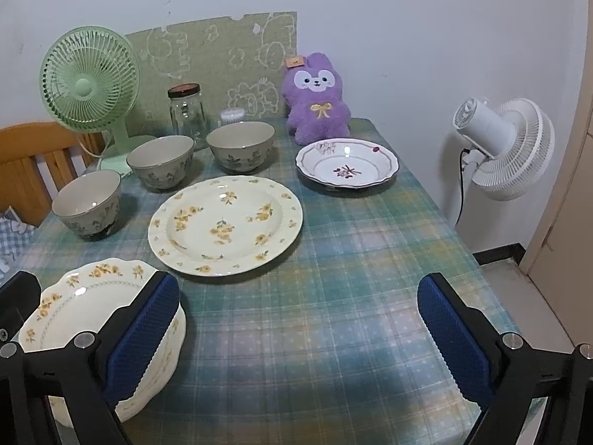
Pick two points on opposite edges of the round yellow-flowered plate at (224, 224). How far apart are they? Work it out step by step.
Actual size: about 20.7 cm
Opposite edges: (148, 242), (303, 210)
Apparent size = sqrt((303 - 148)^2 + (242 - 210)^2) = 158 px
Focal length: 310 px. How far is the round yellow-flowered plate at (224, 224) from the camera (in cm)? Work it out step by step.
Depth = focal length * actual size / apparent size = 310 * 20.7 / 158 = 40.6 cm
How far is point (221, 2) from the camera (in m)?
0.609
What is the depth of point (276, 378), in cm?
24.2
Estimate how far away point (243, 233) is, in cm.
41.0
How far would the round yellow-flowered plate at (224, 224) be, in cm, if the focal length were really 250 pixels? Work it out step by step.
Depth = focal length * actual size / apparent size = 250 * 20.7 / 158 = 32.8 cm
